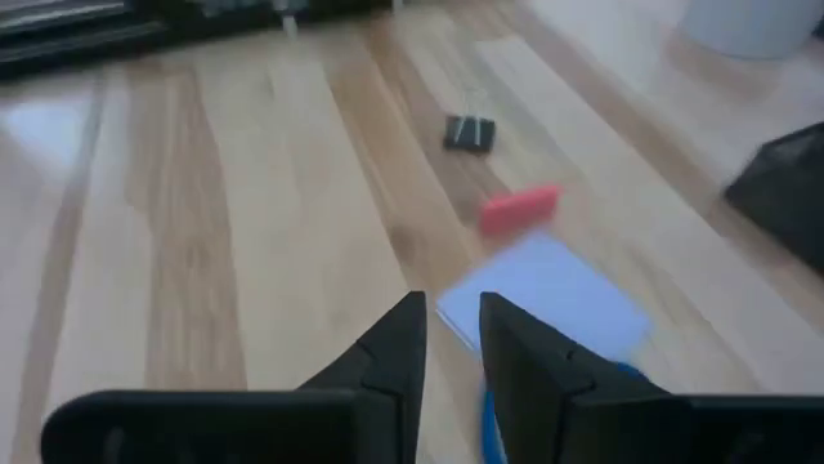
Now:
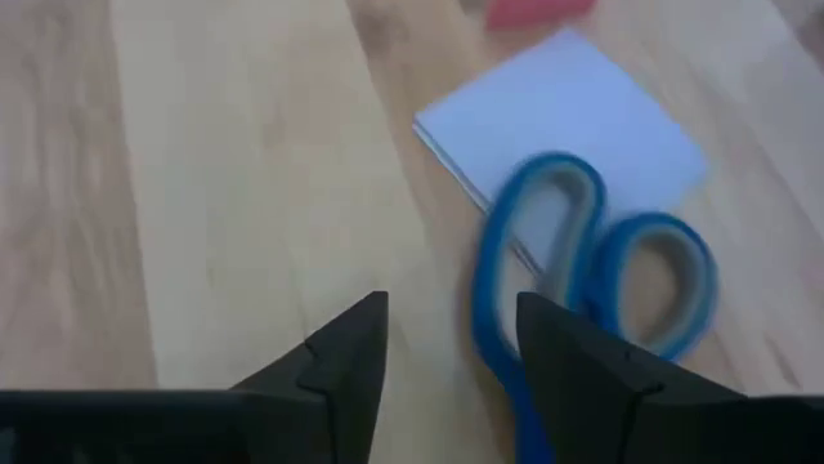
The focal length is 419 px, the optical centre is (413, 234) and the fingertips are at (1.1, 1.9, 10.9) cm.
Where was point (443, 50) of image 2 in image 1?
[451, 253]
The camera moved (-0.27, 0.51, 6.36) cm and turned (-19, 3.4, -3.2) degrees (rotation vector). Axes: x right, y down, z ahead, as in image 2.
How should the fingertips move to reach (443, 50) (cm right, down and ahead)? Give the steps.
Match in image 1: (451, 253)
Lens distortion: small
Without the rotation = (451, 253) rotated by (19, -3.4, 3.2) degrees = (430, 112)
Parallax in y = 112 - 50 = 62 px
Pixels from centre = 112 - 234 = -122 px
Depth = (focal length * move down - pixels from centre * move ahead) / parallax = (419 * 0.51 - (-122) * 6.36) / 62 = (213.69 - (-775.92)) / 62 = 989.61 / 62 = 16.0 cm
Right of the camera = (x - centre x) * depth / focal length = (443 - 413) * 16.0 / 419 = 1.1 cm
Down from the camera = (y - centre y) * depth / focal length = (50 - 234) * 16.0 / 419 = -7.0 cm
From the fingertips = (right, down, depth) - fingertips = (1.1, -7.0, 16.0) - (1.1, 1.9, 10.9) = (0.0, -8.9, 5.1) cm
Is that point where the fingertips would close? no
